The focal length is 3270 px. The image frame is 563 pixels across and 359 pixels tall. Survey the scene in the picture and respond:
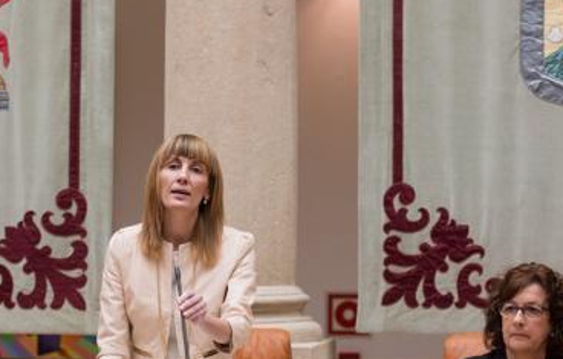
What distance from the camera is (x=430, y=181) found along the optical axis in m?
12.0

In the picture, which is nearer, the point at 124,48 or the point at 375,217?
the point at 375,217

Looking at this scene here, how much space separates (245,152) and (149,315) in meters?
3.45

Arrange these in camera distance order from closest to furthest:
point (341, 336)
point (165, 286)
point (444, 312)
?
point (165, 286), point (444, 312), point (341, 336)

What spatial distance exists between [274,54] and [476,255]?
104cm

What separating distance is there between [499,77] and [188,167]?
379cm

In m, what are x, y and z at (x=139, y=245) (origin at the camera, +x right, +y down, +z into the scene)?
(-0.37, 0.17, 8.53)

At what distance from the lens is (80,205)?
1235 cm

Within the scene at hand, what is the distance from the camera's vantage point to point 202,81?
11.9m

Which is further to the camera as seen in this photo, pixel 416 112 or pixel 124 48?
pixel 124 48

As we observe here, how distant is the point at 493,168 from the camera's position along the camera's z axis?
11966mm

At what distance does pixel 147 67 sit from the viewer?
60.0ft

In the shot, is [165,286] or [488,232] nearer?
[165,286]

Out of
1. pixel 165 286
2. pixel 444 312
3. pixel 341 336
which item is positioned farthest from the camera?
pixel 341 336

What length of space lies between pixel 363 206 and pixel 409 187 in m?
0.20

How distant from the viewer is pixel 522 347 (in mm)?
8874

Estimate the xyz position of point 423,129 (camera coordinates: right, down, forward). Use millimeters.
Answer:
(519, -185, 12031)

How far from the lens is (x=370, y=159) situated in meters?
12.1

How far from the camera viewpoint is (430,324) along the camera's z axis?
1195 cm

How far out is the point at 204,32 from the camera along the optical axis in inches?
472

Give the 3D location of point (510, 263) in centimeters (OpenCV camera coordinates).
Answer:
(83, 31, 1190)

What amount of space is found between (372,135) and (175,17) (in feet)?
2.80

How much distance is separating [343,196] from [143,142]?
1172mm
